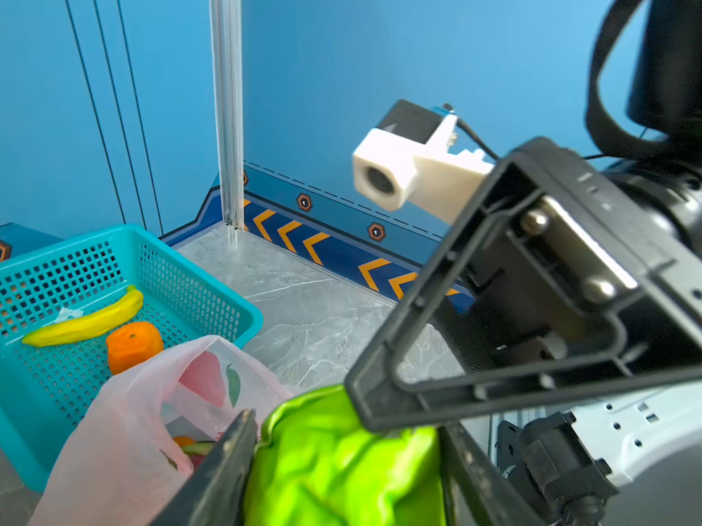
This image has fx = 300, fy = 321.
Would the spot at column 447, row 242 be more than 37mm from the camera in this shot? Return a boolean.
true
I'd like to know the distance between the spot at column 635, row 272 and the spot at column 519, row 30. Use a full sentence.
Measured in 3D, the distance from the spot at column 635, row 272 to the spot at column 519, row 30 is 523mm.
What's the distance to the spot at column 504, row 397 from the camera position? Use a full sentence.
The camera sees the spot at column 504, row 397 at a depth of 78mm.
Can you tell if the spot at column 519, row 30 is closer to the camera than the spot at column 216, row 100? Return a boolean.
true
